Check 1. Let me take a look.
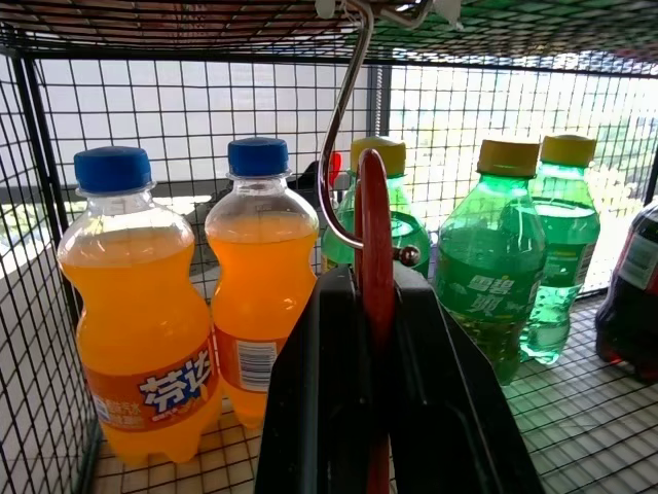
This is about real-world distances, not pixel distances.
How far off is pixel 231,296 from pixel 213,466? roughly 9.4 centimeters
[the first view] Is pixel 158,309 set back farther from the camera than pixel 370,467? yes
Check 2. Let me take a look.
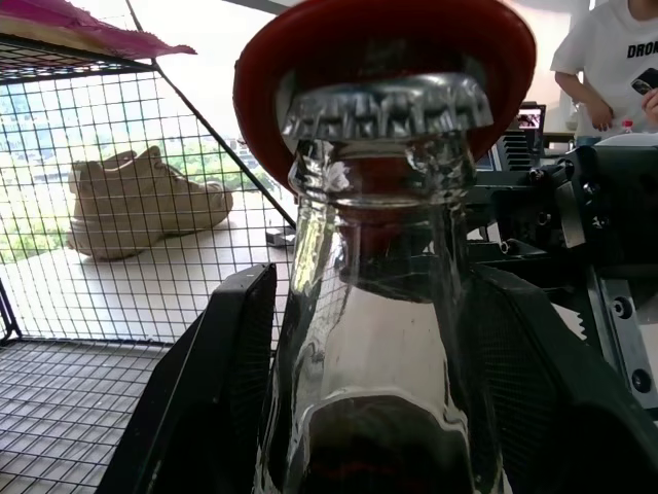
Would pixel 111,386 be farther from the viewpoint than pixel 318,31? yes
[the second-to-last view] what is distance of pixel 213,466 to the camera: roughly 21.4 centimeters
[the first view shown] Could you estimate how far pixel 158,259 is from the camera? roughly 18.2 centimeters
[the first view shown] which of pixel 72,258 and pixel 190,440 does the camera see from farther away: pixel 190,440
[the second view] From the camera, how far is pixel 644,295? roughly 12.9 centimeters
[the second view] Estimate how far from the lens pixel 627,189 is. roughly 12.3 centimeters
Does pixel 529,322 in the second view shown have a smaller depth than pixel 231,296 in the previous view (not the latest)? yes
